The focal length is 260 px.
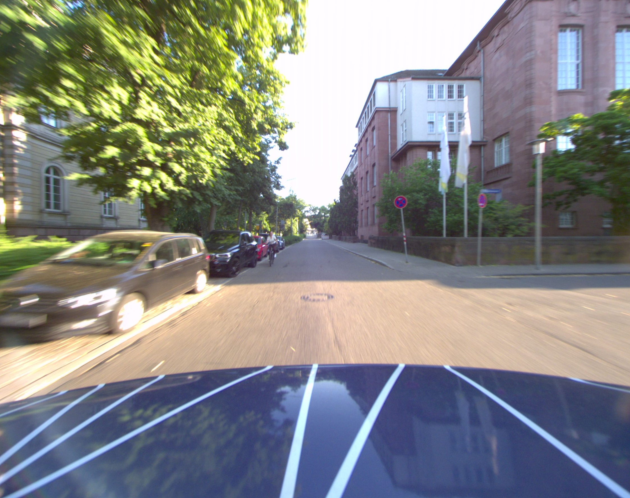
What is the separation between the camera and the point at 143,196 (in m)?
10.6

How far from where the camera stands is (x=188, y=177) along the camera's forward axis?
1049 centimetres

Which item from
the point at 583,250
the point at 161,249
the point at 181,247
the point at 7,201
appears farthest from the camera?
the point at 7,201

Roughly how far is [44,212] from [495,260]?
27.6 metres

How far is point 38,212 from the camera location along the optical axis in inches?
690

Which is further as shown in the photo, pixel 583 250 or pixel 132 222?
pixel 132 222

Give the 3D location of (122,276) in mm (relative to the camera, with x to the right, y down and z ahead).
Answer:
(-3249, 450, 4371)

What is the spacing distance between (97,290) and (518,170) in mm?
24455

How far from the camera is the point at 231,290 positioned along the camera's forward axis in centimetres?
803

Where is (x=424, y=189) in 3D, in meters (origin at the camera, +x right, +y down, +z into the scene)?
(7.96, -4.32, 18.24)

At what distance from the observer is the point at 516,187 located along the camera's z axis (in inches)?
745

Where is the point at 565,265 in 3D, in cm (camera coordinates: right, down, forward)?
(1082, 67, 1105)

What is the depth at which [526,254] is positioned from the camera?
1094cm

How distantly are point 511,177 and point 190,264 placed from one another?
76.3 feet

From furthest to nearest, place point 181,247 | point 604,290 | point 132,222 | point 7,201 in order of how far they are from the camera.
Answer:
point 132,222
point 7,201
point 604,290
point 181,247

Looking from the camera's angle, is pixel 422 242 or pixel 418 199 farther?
pixel 418 199

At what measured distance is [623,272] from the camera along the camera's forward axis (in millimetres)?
9814

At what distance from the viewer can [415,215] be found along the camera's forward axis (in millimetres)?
20537

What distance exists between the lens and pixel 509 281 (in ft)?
29.8

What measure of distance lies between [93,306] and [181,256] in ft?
8.24

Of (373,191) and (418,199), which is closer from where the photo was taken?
(418,199)

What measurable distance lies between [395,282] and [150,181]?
9.35 meters

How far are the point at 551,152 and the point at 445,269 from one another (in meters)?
14.9
